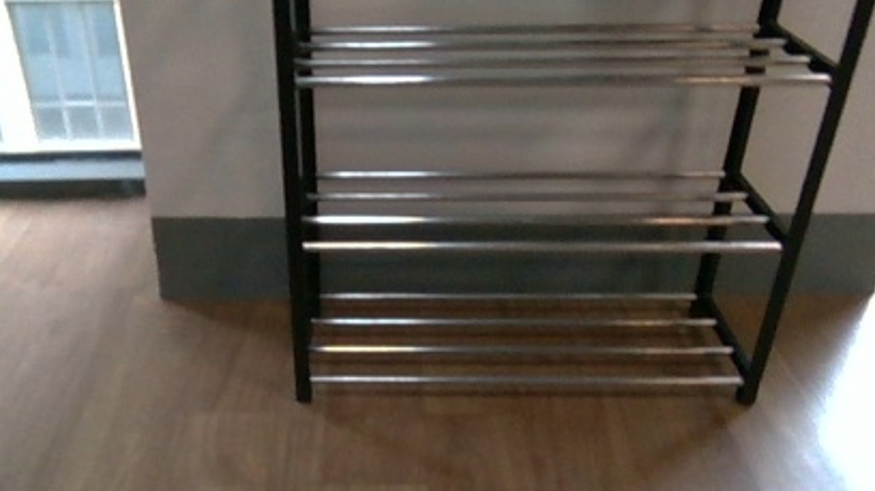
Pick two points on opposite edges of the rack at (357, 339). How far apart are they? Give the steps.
Physical span ~ 52.3 cm
Edges: (279, 106), (833, 144)
Span in the image = sqrt((833 - 279)**2 + (144 - 106)**2) = 555 px
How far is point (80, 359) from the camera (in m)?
1.044
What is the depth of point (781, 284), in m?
0.903
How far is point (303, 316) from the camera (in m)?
0.936
